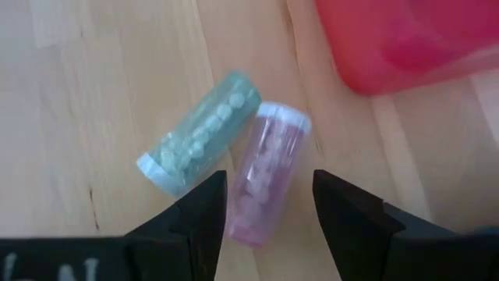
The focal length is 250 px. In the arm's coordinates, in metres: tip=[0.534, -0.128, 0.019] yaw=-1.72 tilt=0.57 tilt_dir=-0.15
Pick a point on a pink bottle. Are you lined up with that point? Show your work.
Pink bottle: at (281, 129)
Spot straight below the gripper: (273, 184)
Error right in the image ≈ 0.004 m
Error up in the image ≈ 0.025 m
Image right, in the arm's axes = (cos(yaw), sin(yaw)) = (cos(-1.72), sin(-1.72)) = (-0.149, -0.989)
Image up, in the arm's axes = (-sin(yaw), cos(yaw)) = (0.989, -0.149)
Move = error right · image right + error up · image up = 0.004 · (-0.149, -0.989) + 0.025 · (0.989, -0.149) = (0.024, -0.008) m
Target = tip + move = (0.534, -0.128) + (0.024, -0.008) = (0.558, -0.136) m
Distance to move = √(0.024² + (-0.008)²) = 0.025 m
Lined up (within 0.02 m)? 0.025 ≥ 0.02, so no
